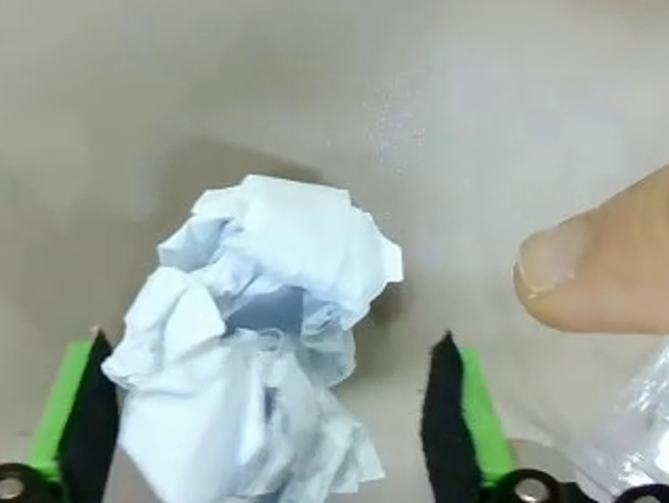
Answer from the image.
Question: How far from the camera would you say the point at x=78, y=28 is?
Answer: 133 mm

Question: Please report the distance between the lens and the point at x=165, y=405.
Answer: 131 mm

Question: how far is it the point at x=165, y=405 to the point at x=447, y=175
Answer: 74 mm

